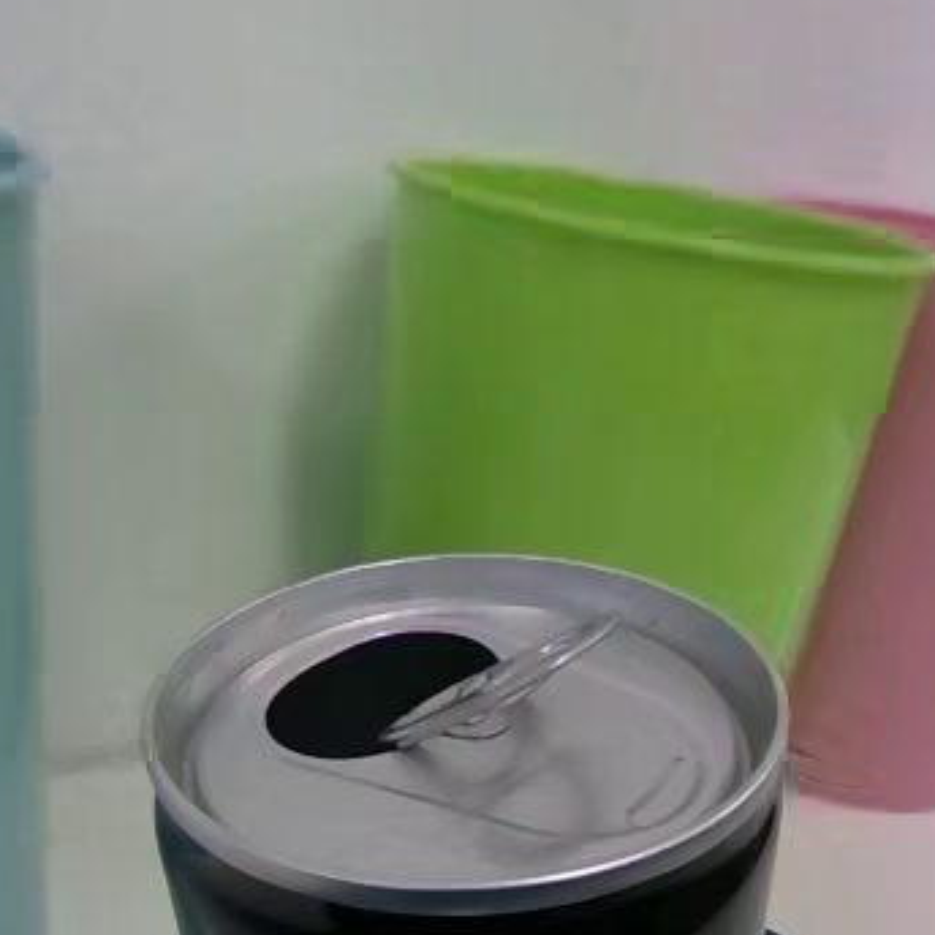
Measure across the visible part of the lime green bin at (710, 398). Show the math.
True size ~ 14.2 cm
Edge pixels: (389, 328), (862, 454)
Size in the image = sqrt((862 - 389)**2 + (454 - 328)**2) = 489 px
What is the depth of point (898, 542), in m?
0.39
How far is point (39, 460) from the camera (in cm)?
33.6
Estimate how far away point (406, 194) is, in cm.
29.4
